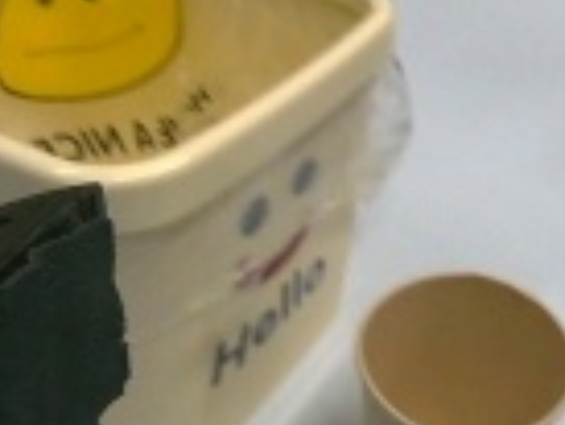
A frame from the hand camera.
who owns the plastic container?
can't tell from the photo
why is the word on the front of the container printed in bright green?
it's not green, it's dark grey
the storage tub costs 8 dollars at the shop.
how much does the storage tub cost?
8 dollars
How much distance lies between the spot at pixel (290, 414) and the cup at pixel (463, 410), point to point, in millimetres?
70 millimetres.
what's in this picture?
a blurry close-up of a cream plastic container with printing on it, next to a round brown-topped object and a dark, rough-edged thing on a pale surface.
